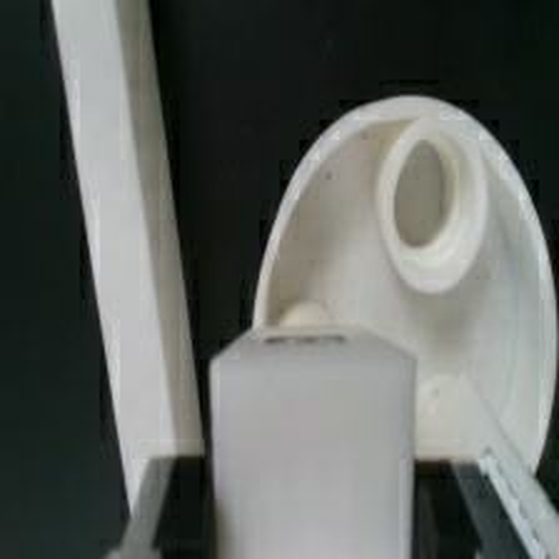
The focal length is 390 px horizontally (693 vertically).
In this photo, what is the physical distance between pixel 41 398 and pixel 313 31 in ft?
0.48

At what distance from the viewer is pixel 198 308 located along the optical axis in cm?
16.7

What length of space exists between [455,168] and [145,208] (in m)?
0.11

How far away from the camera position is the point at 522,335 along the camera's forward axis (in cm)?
15.7

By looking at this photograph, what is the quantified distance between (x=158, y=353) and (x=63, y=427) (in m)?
0.07

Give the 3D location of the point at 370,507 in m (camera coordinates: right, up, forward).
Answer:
(0.017, -0.025, 0.076)

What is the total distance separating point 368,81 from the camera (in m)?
0.15

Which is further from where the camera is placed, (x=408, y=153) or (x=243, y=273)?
(x=243, y=273)

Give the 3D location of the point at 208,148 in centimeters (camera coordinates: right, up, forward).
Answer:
(-3.0, 2.9, 15.9)

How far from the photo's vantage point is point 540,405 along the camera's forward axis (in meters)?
0.15

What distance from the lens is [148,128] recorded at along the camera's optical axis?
0.469 ft

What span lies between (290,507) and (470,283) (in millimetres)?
112

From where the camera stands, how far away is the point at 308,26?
151 mm

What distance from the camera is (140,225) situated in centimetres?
13.4

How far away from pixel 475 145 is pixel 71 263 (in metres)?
0.16

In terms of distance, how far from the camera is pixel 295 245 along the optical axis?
0.14m

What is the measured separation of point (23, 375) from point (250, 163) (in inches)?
4.51

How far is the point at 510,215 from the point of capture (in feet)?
0.49

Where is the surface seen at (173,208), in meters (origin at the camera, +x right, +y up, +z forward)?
(-0.045, 0.015, 0.160)

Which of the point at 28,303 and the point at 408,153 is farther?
the point at 28,303
